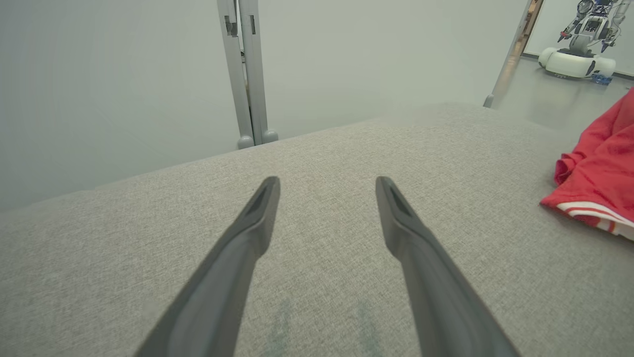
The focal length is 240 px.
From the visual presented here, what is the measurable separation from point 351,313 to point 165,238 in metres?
0.15

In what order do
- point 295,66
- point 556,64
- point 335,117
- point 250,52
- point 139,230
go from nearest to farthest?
point 139,230 < point 250,52 < point 295,66 < point 335,117 < point 556,64

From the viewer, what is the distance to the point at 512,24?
84.6 centimetres

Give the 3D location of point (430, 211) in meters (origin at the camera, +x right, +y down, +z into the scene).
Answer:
(0.105, 0.037, 0.220)

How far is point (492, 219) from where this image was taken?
216 mm

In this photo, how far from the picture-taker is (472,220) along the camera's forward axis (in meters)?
0.21

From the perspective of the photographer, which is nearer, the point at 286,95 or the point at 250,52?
the point at 250,52

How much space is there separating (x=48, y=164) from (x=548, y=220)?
0.75 metres

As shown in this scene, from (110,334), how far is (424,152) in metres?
0.34

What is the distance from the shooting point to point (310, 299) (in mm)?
152

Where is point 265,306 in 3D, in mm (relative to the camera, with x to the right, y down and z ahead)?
(-31, 84, 148)

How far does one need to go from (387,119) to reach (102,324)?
0.42m

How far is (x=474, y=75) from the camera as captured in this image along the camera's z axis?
906 millimetres

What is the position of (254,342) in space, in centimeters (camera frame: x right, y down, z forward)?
(-3.4, 9.6, 13.1)

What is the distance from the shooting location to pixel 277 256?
177mm

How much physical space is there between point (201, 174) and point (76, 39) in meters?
0.35

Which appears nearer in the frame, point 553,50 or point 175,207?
point 175,207

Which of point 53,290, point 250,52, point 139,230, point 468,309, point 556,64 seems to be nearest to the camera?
point 468,309

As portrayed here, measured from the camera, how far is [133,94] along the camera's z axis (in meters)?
0.45

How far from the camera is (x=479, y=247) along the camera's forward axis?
0.623 feet

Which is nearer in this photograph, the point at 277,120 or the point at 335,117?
the point at 277,120

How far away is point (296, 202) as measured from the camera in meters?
0.22

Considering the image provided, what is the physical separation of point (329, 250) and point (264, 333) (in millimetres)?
69
